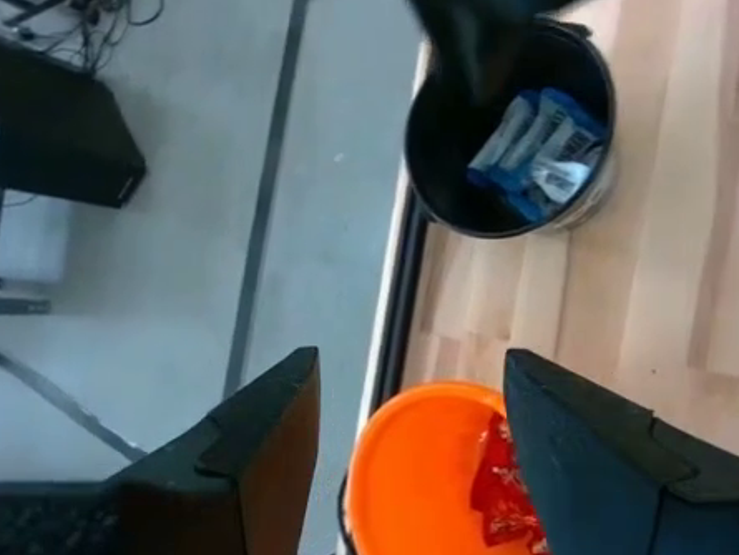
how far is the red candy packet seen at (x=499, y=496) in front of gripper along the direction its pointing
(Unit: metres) The remaining forward travel before the fingers are even with the red candy packet seen at (x=499, y=496) is 0.234 m.
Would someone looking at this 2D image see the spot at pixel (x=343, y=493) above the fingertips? No.
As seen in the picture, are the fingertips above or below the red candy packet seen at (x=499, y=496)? The fingertips appear above the red candy packet seen at (x=499, y=496) in the picture.
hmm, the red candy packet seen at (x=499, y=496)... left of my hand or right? For alignment with the red candy packet seen at (x=499, y=496), the direction of travel is right.
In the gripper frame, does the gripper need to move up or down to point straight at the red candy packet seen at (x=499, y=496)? In the gripper's own frame, the vertical direction toward the red candy packet seen at (x=499, y=496) is down.
